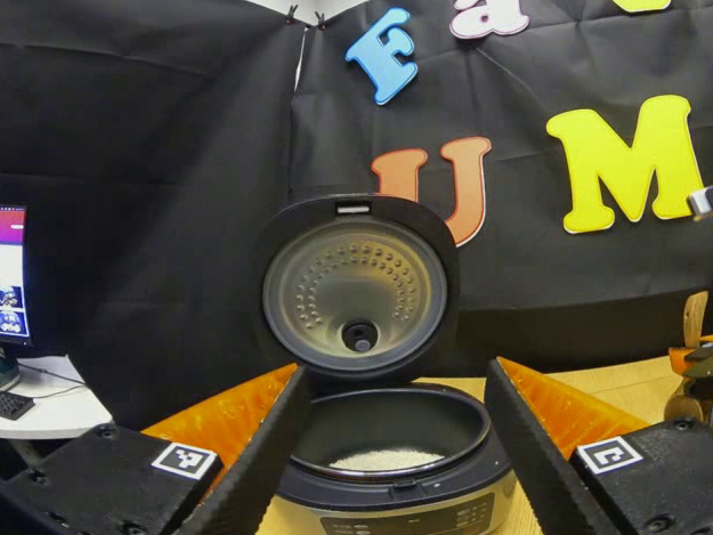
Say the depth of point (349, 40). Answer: 95.3 centimeters.
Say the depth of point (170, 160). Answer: 80.3 centimeters.
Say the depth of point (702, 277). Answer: 46.1 centimeters.
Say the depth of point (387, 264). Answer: 36.1 centimeters.
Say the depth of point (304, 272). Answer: 35.5 centimeters.
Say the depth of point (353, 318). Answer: 38.6 centimeters.
